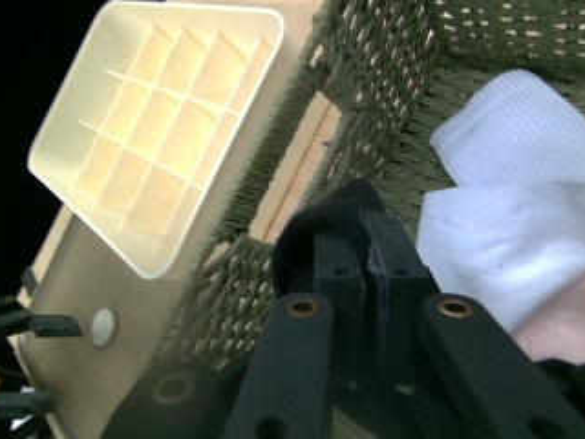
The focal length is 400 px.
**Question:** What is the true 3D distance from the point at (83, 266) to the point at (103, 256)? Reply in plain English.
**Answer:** approx 39 mm

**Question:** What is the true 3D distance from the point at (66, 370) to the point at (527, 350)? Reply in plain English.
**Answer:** approx 433 mm

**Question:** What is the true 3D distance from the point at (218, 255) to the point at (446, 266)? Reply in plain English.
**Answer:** approx 114 mm

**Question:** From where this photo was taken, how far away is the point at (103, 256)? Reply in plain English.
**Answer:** I'd estimate 441 mm.

